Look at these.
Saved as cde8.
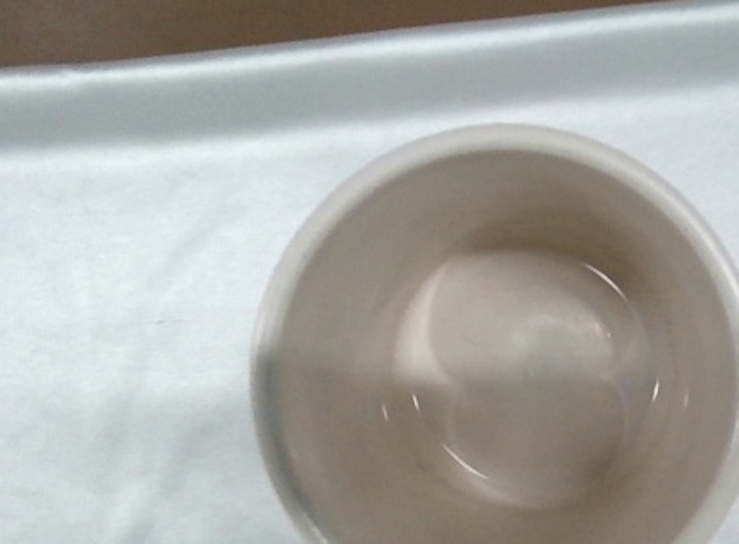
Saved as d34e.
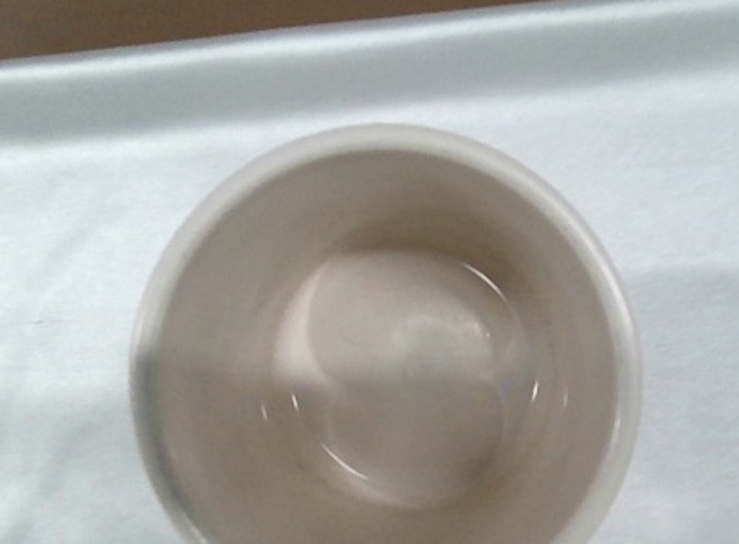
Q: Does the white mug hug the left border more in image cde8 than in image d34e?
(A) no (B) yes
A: A
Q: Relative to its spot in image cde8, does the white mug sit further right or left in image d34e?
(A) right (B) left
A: B
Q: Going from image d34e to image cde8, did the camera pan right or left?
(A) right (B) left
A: B
